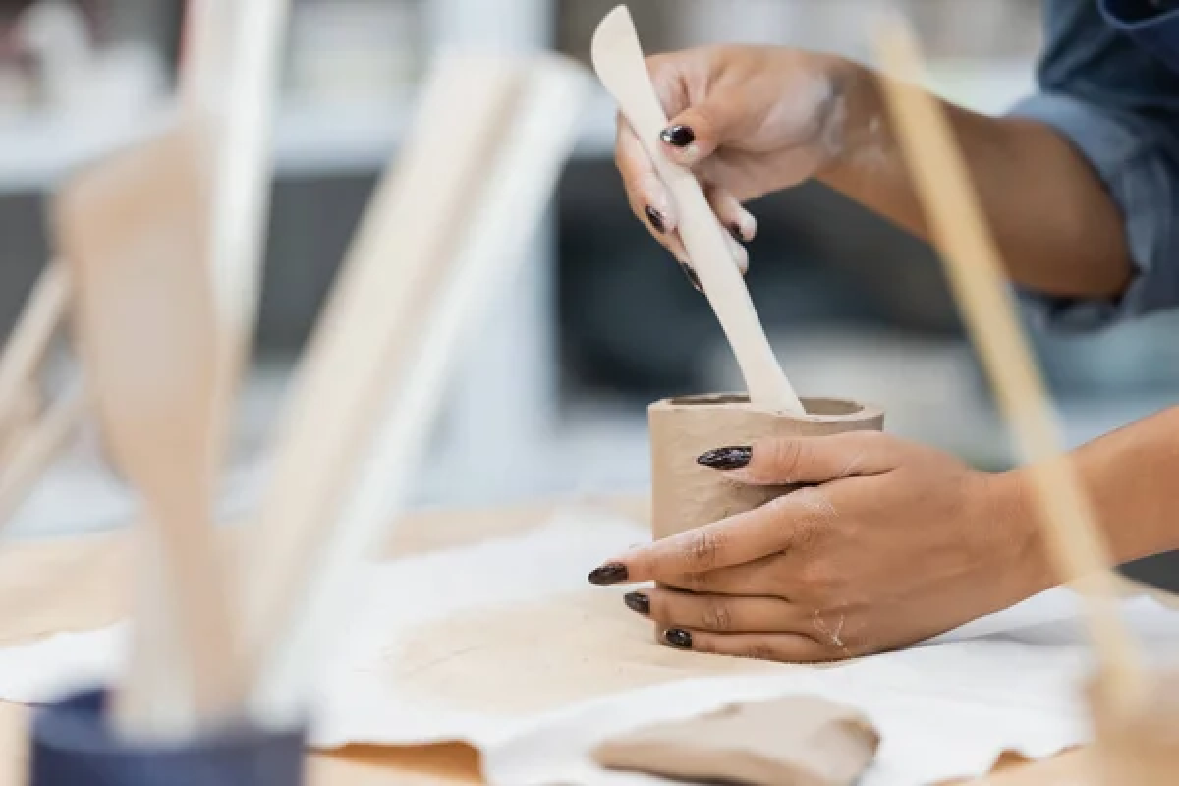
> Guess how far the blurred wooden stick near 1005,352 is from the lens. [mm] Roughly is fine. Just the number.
652
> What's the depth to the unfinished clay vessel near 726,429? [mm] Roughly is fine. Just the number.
925
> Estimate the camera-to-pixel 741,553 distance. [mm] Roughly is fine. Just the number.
914
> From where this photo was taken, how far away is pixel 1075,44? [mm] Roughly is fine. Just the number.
1326
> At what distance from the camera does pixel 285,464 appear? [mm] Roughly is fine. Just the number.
646
